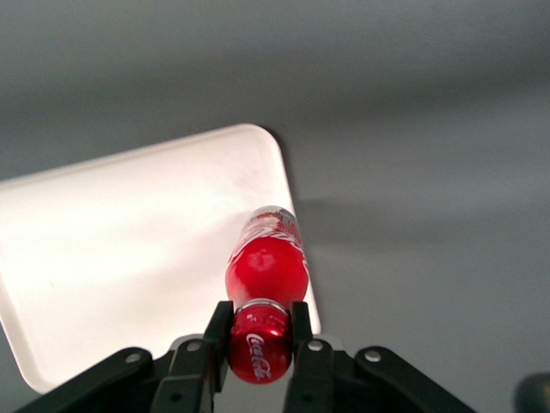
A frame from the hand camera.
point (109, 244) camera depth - 37.9 centimeters
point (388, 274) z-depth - 37.4 centimeters
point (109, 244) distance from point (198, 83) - 20.8 centimeters
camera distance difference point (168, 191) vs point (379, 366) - 27.1 centimeters
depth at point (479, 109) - 33.9 centimeters
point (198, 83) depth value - 34.5 centimeters
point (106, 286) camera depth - 38.9 centimeters
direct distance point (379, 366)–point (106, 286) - 37.7 centimeters
